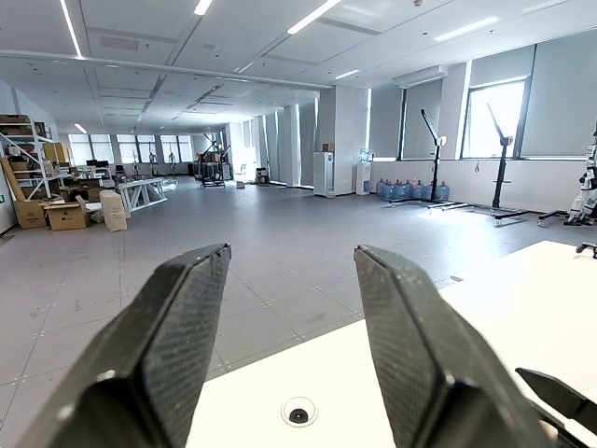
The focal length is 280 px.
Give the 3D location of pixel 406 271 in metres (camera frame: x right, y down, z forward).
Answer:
(0.027, 0.008, 0.071)

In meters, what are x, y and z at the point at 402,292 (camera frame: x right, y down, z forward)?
(0.025, 0.013, 0.067)

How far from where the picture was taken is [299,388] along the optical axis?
19.14 inches

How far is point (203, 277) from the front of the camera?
7.7 cm

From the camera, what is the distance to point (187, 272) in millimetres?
71

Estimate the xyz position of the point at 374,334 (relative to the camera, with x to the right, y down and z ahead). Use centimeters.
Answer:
(2.2, 2.7, 8.1)

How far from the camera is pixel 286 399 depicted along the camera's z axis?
468 millimetres

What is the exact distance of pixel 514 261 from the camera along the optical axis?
93.5 centimetres

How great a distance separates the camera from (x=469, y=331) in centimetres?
6.3

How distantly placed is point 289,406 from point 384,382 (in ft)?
1.465

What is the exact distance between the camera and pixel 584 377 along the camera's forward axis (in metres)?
0.455

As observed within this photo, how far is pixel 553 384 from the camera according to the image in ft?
0.806

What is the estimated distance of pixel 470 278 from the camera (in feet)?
2.688
